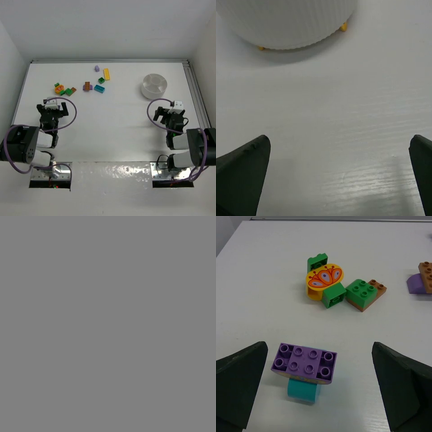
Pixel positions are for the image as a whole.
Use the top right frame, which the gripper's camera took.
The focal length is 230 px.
please estimate depth for the white dish at <281, 10>
In inches, please. Format: JSON -> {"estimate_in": 7.3}
Camera distance of the surface at <287, 129> in inches? Format: JSON -> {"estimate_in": 8.3}
Work out how far the surface at <385, 198> is from the camera's viewpoint. In inches, please. Format: JSON -> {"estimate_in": 6.9}
I need to know which of the surface at <321, 166> and the surface at <267, 43> is farther from the camera. Format: JSON -> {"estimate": "surface at <267, 43>"}
i need the depth for the surface at <328, 153>
In inches, please. Format: JSON -> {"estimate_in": 7.8}
Compute the depth of the surface at <278, 149> in camera coordinates. In inches, please. Format: JSON -> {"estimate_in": 8.1}
Q: distance between the surface at <321, 166> and the white dish at <281, 10> in inches? Format: JSON -> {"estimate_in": 5.1}
Tell me how far into the scene the surface at <282, 138> sits, measured from the camera. In inches, please. Format: JSON -> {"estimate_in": 8.2}
